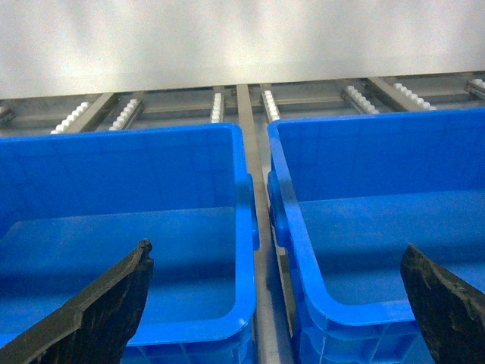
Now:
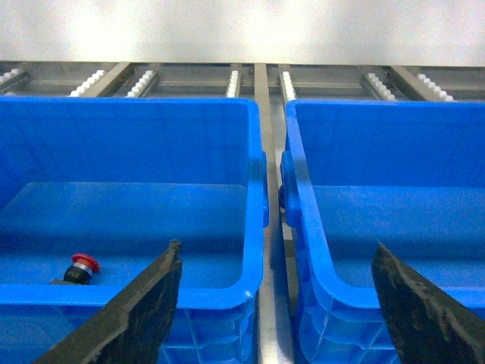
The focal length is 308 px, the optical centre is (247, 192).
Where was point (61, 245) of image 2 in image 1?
[52, 283]
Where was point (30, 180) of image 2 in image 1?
[18, 219]
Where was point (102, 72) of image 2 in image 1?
[86, 104]
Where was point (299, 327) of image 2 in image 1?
[299, 349]
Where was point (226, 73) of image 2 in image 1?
[209, 96]
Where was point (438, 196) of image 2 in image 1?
[425, 202]
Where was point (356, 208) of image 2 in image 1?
[347, 220]
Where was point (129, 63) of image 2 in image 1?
[113, 93]
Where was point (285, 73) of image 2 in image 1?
[267, 92]
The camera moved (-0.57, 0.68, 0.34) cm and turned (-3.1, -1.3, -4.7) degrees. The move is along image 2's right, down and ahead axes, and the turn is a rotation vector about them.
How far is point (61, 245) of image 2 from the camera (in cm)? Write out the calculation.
In image 1: (52, 283)
Lens distortion: small
With the camera's turn undone = (52, 283) rotated by (3.1, 1.3, 4.7) degrees = (58, 249)
Parallax in y = 249 − 245 = 4 px, too small to triangulate
Estimated depth ≈ 44.4 cm
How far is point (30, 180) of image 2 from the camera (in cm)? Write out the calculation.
In image 1: (18, 219)
Lens distortion: small
With the camera's turn undone = (18, 219) rotated by (3.1, 1.3, 4.7) degrees = (28, 184)
Parallax in y = 184 − 180 = 4 px, too small to triangulate
Estimated depth ≈ 53.6 cm
